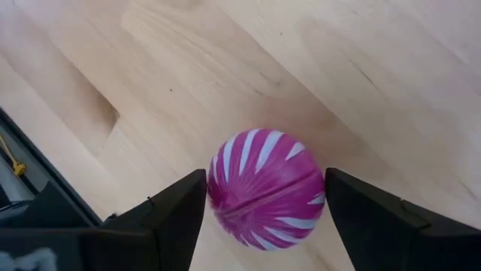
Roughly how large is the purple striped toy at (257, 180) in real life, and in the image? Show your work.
Real span ≈ 5.0 cm
Opposite edges: (222, 145), (309, 232)
Apparent span = √((309 - 222)² + (232 - 145)²) = 123 px
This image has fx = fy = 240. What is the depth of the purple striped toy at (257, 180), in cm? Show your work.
Depth = focal length × real span / apparent span = 240 × 5.0 / 123 = 9.8 cm
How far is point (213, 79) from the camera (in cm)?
13.4
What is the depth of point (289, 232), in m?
0.095
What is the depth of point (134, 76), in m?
0.154
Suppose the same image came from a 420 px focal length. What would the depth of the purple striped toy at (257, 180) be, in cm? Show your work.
Depth = focal length × real span / apparent span = 420 × 5.0 / 123 = 17.1 cm
